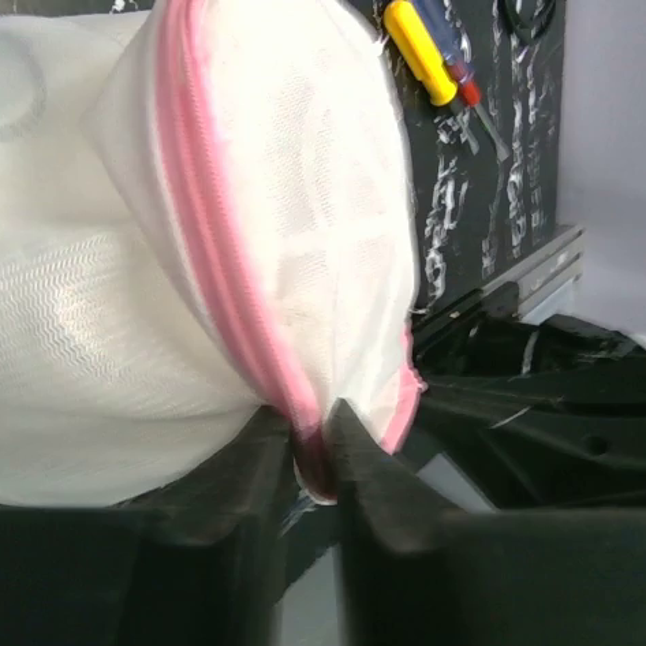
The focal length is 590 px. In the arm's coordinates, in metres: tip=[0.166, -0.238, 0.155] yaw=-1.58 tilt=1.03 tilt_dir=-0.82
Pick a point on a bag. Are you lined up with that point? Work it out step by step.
Bag: pixel (111, 232)
Going straight down, the gripper lands at: (39, 324)
Offset right in the picture ≈ -0.033 m (as if seen from straight overhead; perspective puts the point's pixel right of the landing spot)
Offset up in the picture ≈ 0.043 m
Picture right, in the arm's axes = (cos(yaw), sin(yaw)) = (cos(-1.58), sin(-1.58)) = (-0.009, -1.000)
Picture up, in the arm's axes = (-sin(yaw), cos(yaw)) = (1.000, -0.009)
Move = offset right · picture right + offset up · picture up = -0.033 · (-0.009, -1.000) + 0.043 · (1.000, -0.009) = (0.043, 0.033) m
Goal = tip + move = (0.166, -0.238) + (0.043, 0.033) = (0.209, -0.205) m
Length of the move = √(0.043² + 0.033²) = 0.054 m
Lined up (within 0.02 m)? 0.054 ≥ 0.02, so no
